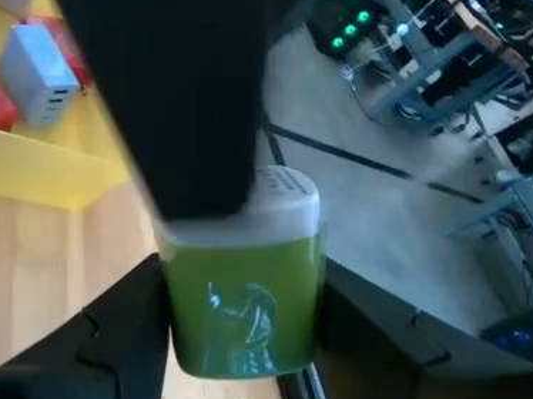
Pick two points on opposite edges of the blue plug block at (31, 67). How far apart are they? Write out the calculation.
Actual span: about 6.4 cm
Endpoints: (10, 32), (59, 114)
Span in pixels = sqrt((59 - 10)^2 + (114 - 32)^2) = 96 px
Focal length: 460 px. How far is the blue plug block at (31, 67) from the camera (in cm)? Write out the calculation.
Depth = focal length * actual span / span in pixels = 460 * 6.4 / 96 = 30.7 cm
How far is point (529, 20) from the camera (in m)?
2.838
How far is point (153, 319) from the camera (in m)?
0.079
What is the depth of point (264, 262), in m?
0.082
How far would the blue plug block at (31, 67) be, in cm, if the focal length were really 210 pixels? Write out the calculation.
Depth = focal length * actual span / span in pixels = 210 * 6.4 / 96 = 14.0 cm
